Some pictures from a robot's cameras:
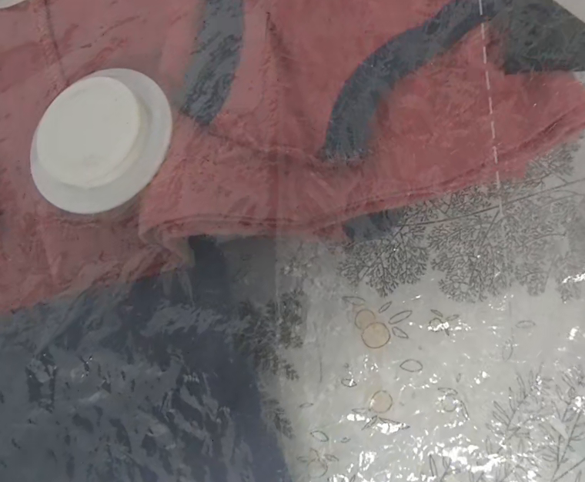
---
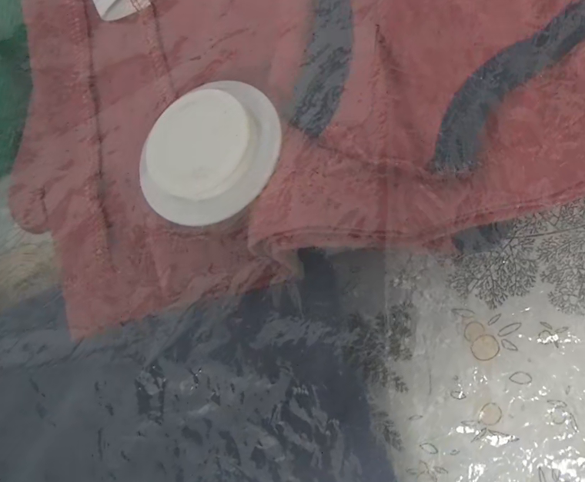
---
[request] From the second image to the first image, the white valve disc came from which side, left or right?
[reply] right
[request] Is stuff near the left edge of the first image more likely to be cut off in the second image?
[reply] no
